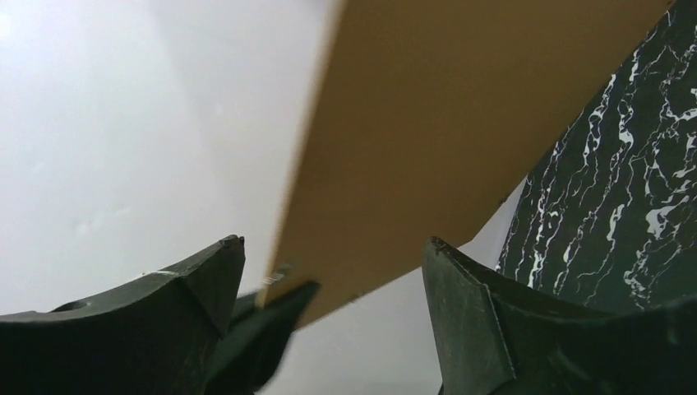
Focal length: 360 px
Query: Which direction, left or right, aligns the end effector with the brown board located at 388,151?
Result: Right
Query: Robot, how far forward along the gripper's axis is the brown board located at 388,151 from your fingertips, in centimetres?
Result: About 5.7 cm
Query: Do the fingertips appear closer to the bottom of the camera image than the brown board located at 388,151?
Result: Yes
